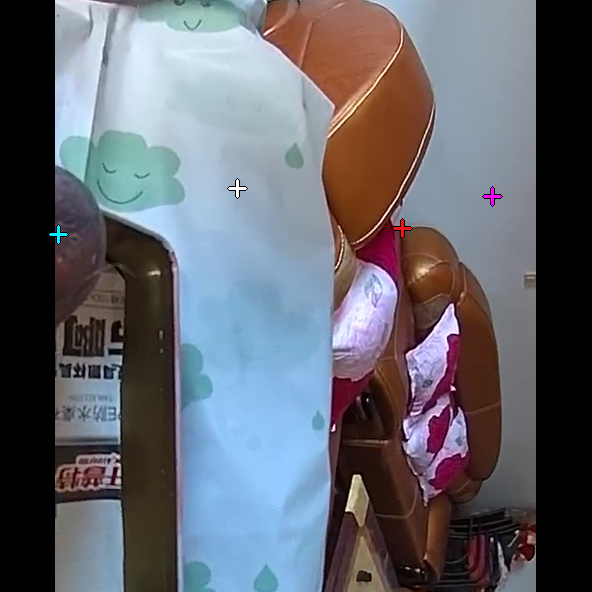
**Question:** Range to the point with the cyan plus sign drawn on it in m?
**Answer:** 0.1 meters

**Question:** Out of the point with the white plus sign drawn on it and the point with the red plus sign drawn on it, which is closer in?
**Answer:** The point with the white plus sign drawn on it

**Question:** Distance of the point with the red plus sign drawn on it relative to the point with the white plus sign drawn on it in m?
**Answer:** 2.5 meters

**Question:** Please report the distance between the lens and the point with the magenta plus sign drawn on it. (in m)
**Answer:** 2.5 meters

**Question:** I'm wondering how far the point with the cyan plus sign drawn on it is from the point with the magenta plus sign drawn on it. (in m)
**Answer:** 2.6 meters

